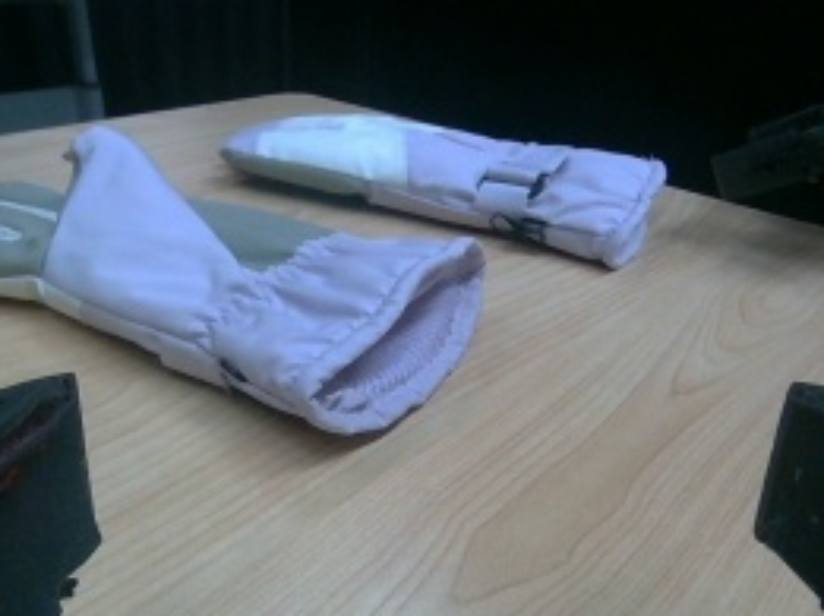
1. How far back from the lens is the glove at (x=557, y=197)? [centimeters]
33.0 centimeters
